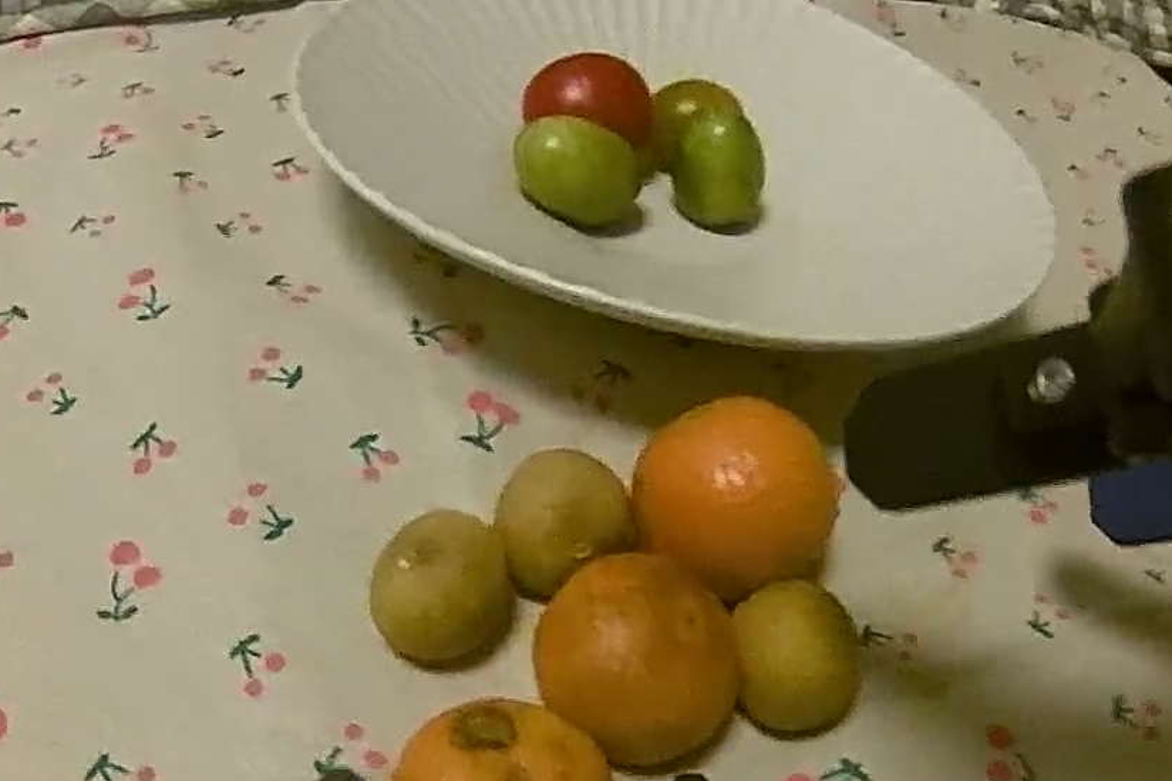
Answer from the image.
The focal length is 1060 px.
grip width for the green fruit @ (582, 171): 4 centimetres.
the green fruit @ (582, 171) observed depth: 26 centimetres.
